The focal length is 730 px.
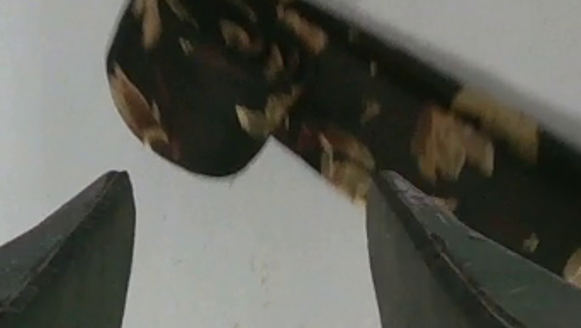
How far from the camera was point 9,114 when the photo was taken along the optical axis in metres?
0.344

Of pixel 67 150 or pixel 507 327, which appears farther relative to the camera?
pixel 67 150

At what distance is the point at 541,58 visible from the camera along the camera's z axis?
0.213 metres

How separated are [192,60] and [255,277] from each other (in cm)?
11.4

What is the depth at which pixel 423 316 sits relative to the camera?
0.100m

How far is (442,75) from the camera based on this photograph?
0.738ft

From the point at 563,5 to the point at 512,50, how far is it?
19mm

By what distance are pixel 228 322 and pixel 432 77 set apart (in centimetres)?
14.2

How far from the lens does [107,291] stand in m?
0.120

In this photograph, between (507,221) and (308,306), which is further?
(308,306)

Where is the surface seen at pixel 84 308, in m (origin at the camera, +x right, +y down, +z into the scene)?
(-0.029, 0.020, 0.104)

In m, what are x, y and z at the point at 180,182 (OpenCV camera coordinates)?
(-0.045, 0.007, 0.300)

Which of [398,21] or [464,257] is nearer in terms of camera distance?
[464,257]

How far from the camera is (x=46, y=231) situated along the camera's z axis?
108 mm

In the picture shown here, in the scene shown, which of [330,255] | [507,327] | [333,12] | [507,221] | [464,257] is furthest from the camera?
[330,255]

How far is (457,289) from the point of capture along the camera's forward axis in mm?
88

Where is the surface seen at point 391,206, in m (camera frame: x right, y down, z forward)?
(0.016, 0.007, 0.121)

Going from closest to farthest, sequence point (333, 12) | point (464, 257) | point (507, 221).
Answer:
point (464, 257), point (507, 221), point (333, 12)

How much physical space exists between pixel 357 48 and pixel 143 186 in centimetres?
12.4

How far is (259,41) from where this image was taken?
0.226 metres

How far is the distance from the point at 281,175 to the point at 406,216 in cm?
16.0

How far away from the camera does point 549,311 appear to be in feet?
0.263

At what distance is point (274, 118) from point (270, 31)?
3.3 cm
